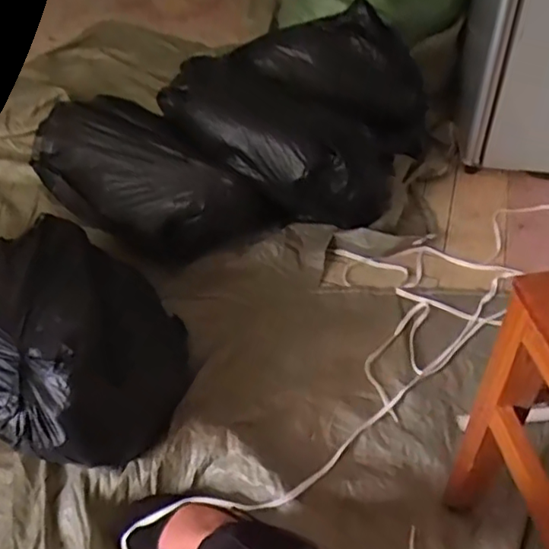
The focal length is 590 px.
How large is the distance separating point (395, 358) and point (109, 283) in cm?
48.8

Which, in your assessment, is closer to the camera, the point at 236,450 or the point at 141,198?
the point at 236,450

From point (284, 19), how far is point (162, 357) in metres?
1.05

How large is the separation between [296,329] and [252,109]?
0.47m

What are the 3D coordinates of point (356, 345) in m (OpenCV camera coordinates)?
(0.145, 0.126, 1.047)

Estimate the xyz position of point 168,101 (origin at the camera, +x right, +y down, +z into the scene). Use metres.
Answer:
(-0.213, -0.347, 1.183)

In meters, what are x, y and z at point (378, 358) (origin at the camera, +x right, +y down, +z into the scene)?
(0.178, 0.144, 1.012)

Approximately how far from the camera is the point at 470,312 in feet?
3.65

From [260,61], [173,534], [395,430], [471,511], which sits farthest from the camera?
[260,61]

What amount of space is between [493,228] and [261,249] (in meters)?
0.52

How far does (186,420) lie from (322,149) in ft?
1.70

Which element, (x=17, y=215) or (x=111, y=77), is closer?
(x=17, y=215)

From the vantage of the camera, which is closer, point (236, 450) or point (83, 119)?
point (236, 450)

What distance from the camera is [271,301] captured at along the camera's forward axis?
1132 mm

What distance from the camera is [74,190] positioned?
4.026 feet

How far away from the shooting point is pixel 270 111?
3.920 ft

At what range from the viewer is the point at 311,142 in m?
1.05

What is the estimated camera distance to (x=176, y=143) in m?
1.17

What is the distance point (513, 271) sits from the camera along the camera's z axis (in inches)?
46.24

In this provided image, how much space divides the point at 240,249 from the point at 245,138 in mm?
238

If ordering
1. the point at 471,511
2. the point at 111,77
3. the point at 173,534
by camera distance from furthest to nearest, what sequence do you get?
the point at 111,77, the point at 471,511, the point at 173,534

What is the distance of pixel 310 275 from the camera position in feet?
3.86

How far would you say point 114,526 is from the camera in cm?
78.0
